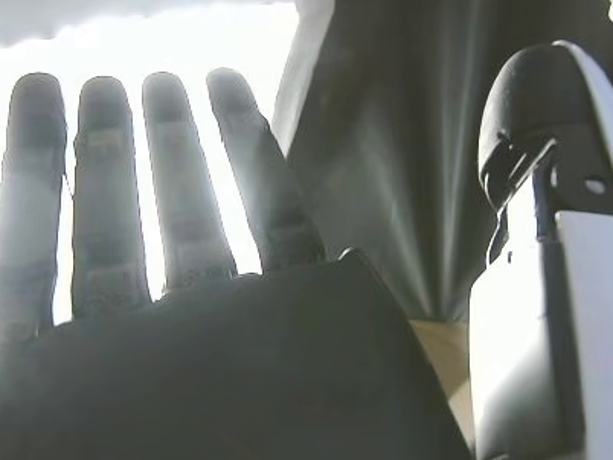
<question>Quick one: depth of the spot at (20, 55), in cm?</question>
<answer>28.8 centimetres</answer>
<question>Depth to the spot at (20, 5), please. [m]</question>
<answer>0.275 metres</answer>
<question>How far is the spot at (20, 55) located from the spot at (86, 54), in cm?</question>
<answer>4.2 centimetres</answer>
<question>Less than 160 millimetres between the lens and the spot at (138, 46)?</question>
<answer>nope</answer>
